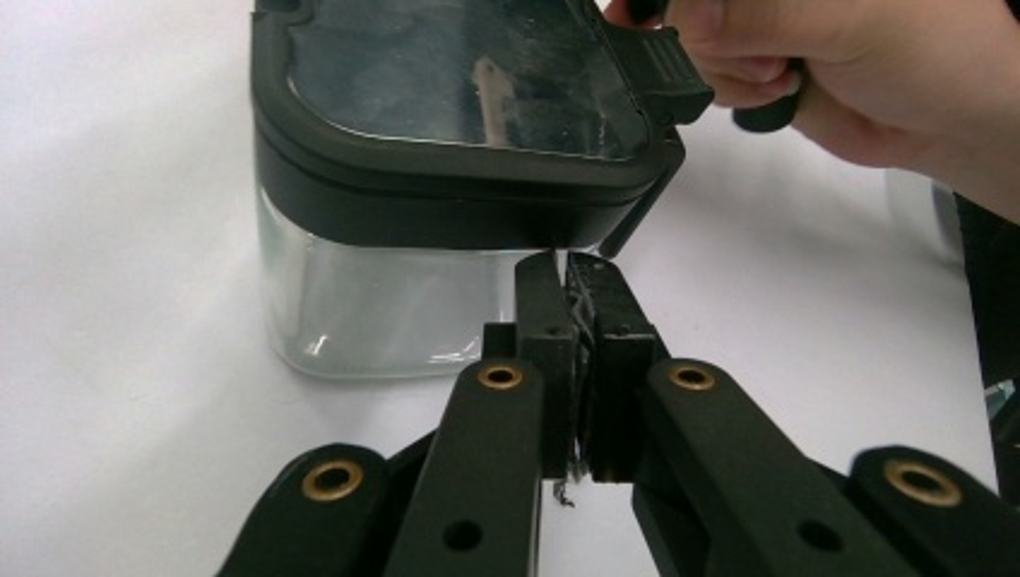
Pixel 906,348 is 0 mm above the table.
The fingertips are 55 mm off the table.
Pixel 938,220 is 0 mm above the table.
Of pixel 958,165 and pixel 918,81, pixel 918,81 is higher.
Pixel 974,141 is 79 mm above the table.
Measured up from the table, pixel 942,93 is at 89 mm.
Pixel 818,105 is 62 mm above the table.
